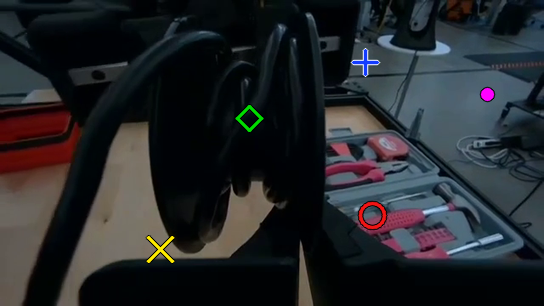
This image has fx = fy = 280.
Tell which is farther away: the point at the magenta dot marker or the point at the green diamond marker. Depth comparison of the point at the magenta dot marker and the point at the green diamond marker: the farther is the point at the magenta dot marker.
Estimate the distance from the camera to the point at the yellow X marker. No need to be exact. The camera sees the point at the yellow X marker at a depth of 0.31 m.
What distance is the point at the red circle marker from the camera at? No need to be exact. The picture puts the point at the red circle marker at a depth of 0.35 m.
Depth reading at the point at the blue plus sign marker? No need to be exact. The distance from the camera to the point at the blue plus sign marker is 3.28 m.
